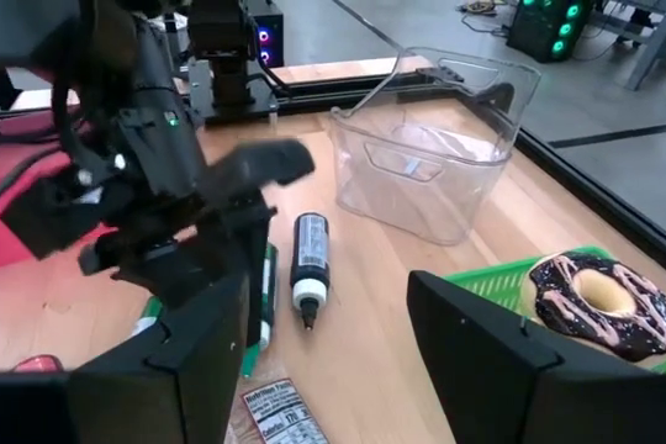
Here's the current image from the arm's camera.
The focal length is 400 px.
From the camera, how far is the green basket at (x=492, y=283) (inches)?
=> Approx. 12.3 in.
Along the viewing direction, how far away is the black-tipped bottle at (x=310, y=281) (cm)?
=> Approx. 33.1 cm.
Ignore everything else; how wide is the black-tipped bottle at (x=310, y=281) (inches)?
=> Approx. 1.3 in.
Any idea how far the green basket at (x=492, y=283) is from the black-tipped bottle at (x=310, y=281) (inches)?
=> Approx. 5.7 in.
